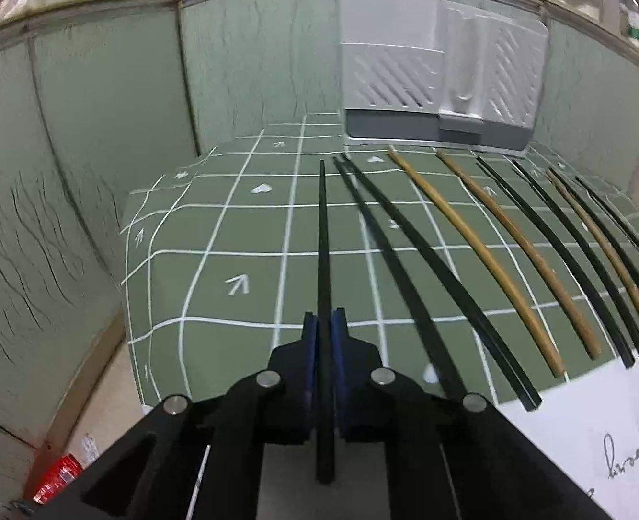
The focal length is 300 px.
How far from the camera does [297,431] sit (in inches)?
2.58

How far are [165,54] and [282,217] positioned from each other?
707 mm

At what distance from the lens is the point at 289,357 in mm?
92

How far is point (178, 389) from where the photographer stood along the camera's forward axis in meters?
0.118

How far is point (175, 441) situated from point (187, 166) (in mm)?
288

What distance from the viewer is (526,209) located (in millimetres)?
200

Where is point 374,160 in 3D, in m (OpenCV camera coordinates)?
(0.051, -0.092, 0.260)

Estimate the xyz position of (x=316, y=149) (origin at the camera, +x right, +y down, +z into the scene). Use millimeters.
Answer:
(-3, -112, 285)

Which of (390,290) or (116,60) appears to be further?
(116,60)

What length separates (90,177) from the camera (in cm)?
44.9

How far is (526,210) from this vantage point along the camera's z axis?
0.656ft

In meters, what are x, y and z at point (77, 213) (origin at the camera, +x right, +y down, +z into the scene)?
(-0.481, -0.087, 0.434)

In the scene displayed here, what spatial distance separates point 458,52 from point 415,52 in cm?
5.0

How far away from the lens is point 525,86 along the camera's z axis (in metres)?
0.227

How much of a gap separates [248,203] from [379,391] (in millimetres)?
171

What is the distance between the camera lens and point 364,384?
0.078 m

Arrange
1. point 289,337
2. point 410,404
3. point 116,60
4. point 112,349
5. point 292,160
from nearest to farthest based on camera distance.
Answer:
point 410,404 < point 289,337 < point 292,160 < point 116,60 < point 112,349

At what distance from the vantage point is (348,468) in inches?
3.39

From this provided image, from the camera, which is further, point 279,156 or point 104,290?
point 104,290

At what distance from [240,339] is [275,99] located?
0.683 metres

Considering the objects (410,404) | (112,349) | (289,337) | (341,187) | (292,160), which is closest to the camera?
(410,404)

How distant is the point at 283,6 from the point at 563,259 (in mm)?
704

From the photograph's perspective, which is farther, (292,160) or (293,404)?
(292,160)
